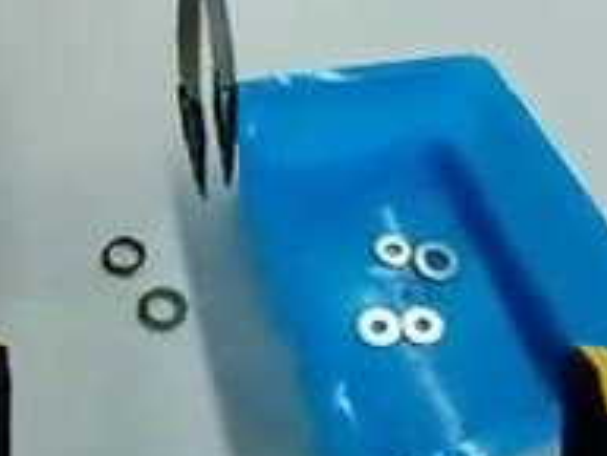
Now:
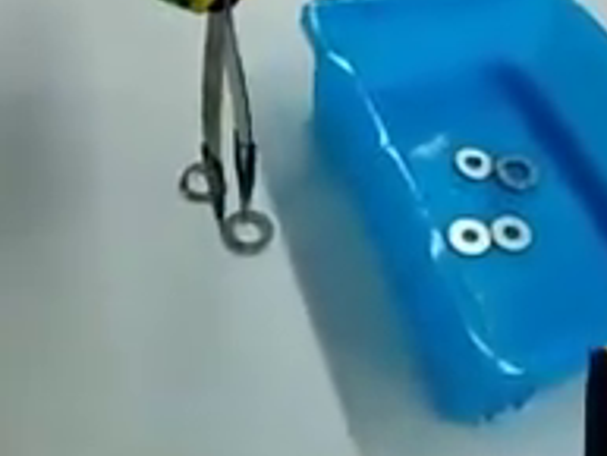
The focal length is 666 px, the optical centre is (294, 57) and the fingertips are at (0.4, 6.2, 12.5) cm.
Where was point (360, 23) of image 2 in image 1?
[284, 106]
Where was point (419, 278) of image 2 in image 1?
[323, 369]
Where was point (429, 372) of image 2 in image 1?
out of view
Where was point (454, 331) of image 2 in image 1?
[353, 425]
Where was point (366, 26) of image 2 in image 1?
[291, 109]
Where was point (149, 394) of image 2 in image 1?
out of view
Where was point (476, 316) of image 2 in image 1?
[376, 410]
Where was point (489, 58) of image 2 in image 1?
[418, 140]
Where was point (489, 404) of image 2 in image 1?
out of view
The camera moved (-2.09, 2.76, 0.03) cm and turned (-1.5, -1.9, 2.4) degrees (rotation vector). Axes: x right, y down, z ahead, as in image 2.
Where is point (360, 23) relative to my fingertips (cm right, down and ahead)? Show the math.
Same point in image 1: (284, 106)
Lens distortion: small
Without the rotation = (284, 106) rotated by (1.5, 1.9, -2.4) degrees = (308, 88)
Shift in y = 88 − 23 = 65 px
Pixels from centre = 88 − 57 = 31 px
Depth = (focal length × move down − pixels from centre × move ahead) ÷ shift = (666 × 2.76 − 31 × 0.03) ÷ 65 = (1838.16 − 0.93) ÷ 65 = 1837.23 ÷ 65 = 28.3 cm
Right of the camera = (x − centre x) × depth ÷ focal length = (360 − 294) × 28.3 ÷ 666 = 2.8 cm
Down from the camera = (y − centre y) × depth ÷ focal length = (23 − 57) × 28.3 ÷ 666 = -1.4 cm
Offset = (right, down, depth) − fingertips = (2.8, -1.4, 28.3) − (0.4, 6.2, 12.5) = (2.4, -7.6, 15.8) cm
If I closed now, would that point be between the fingertips? no
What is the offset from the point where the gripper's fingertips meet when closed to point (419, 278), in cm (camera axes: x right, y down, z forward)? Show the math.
Same point in image 1: (323, 369)
Lens distortion: too large to triangulate
Estimated depth ≈ 18.7 cm
Right of the camera ≈ 3.7 cm
Down from the camera ≈ 6.5 cm
Offset = (right, down, depth) − fingertips = (3.7, 6.5, 18.7) − (0.4, 6.2, 12.5) = (3.3, 0.3, 6.2) cm
If I closed now, would that point be between the fingertips? no
